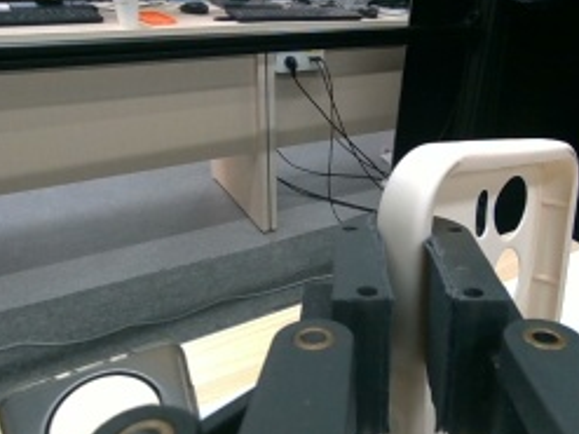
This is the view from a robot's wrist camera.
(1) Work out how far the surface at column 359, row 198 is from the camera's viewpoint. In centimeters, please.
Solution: 216.9 centimeters.
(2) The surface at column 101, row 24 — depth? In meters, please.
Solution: 1.442 meters.
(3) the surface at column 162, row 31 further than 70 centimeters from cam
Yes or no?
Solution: Yes.
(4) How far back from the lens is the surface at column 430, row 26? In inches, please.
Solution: 52.7 inches.
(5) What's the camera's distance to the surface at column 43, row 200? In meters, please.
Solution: 2.185 meters.
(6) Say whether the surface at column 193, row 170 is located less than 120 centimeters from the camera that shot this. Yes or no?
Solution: No.
